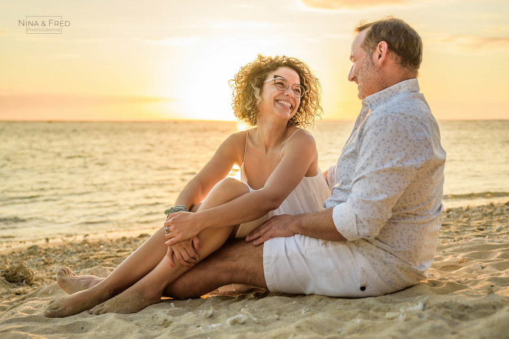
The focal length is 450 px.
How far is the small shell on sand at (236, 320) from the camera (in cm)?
268.4
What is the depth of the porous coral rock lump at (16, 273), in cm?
491.8
